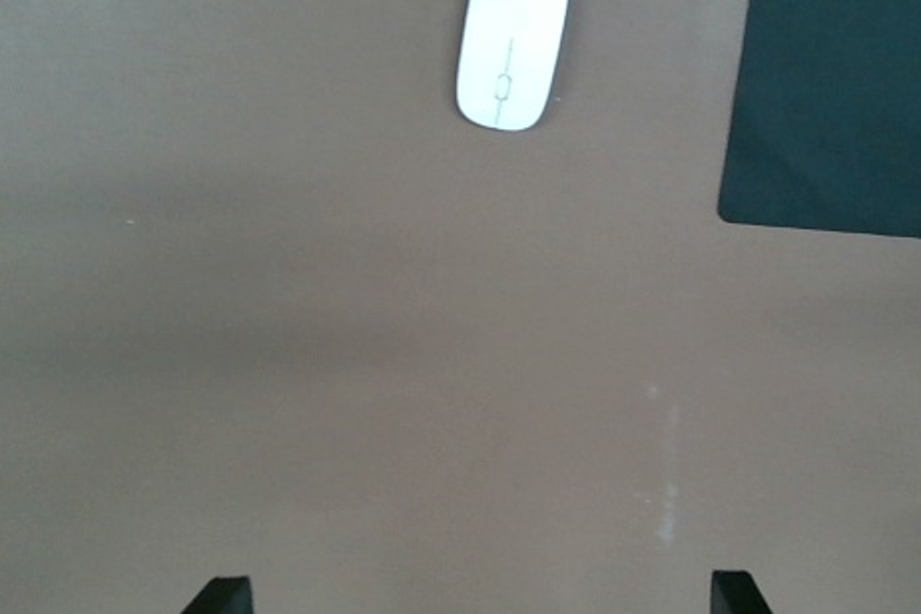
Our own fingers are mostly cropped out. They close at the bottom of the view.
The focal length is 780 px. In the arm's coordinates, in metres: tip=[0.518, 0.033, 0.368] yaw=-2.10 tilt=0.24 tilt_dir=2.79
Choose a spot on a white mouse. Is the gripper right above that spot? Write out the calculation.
White mouse: at (517, 8)
Where the gripper would land: (493, 209)
Error right in the picture ~ 0.020 m
Error up in the picture ~ 0.126 m
Picture right, in the arm's axes = (cos(yaw), sin(yaw)) = (cos(-2.10), sin(-2.10)) = (-0.505, -0.863)
Picture up, in the arm's axes = (-sin(yaw), cos(yaw)) = (0.863, -0.505)
Move = error right * picture right + error up * picture up = 0.020 * (-0.505, -0.863) + 0.126 * (0.863, -0.505) = (0.099, -0.081) m
Target = tip + move = (0.518, 0.033) + (0.099, -0.081) = (0.617, -0.048) m
Distance to move = sqrt(0.099**2 + (-0.081)**2) = 0.128 m
Lined up (within 0.02 m)? 0.128 >= 0.02, so no
